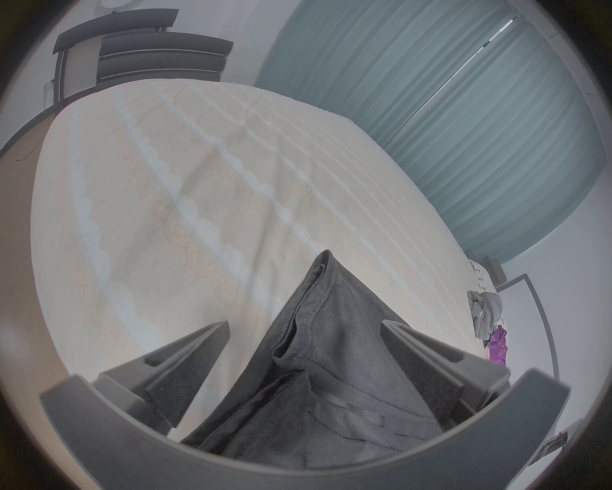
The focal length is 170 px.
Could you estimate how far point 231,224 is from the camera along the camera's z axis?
0.131 metres

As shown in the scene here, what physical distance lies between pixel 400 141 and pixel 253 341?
1.608m

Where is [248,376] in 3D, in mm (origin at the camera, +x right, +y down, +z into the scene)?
(-35, 80, 82)

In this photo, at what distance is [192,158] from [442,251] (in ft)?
2.282

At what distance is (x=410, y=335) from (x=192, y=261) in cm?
13.8

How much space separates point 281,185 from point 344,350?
18.1 centimetres

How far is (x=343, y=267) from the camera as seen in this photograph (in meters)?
0.168

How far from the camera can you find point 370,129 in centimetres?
118.6

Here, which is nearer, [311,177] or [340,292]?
[340,292]

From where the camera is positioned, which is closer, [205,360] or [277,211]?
[205,360]

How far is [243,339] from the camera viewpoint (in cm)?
9.4

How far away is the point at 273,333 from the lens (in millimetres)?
105

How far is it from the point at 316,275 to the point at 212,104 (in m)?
0.327

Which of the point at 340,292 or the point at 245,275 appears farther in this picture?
the point at 340,292

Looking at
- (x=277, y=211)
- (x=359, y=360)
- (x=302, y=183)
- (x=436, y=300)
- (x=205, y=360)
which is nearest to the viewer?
(x=205, y=360)

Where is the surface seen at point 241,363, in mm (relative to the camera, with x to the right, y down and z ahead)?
(-40, 73, 85)

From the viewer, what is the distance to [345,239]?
0.202m

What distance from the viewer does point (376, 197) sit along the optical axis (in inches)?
13.33

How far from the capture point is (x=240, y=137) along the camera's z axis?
0.195 metres

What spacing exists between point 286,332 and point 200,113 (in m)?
0.307

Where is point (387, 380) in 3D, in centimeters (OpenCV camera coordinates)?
(7.4, 12.3, 11.4)

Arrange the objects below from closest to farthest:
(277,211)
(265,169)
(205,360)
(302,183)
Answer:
1. (205,360)
2. (277,211)
3. (265,169)
4. (302,183)

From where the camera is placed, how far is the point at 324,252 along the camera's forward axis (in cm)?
16.5
